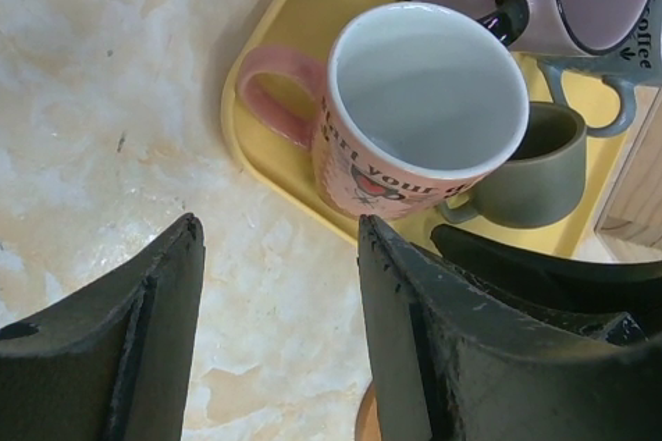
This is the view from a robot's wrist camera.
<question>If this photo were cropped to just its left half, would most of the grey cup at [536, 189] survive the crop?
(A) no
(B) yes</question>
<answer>(A)</answer>
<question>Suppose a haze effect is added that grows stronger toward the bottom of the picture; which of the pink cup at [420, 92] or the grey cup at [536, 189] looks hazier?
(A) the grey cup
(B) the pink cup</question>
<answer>(A)</answer>
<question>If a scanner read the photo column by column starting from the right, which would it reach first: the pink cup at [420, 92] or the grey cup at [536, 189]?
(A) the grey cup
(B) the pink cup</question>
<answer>(A)</answer>
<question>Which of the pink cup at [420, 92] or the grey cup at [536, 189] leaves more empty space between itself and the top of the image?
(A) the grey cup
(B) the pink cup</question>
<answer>(A)</answer>
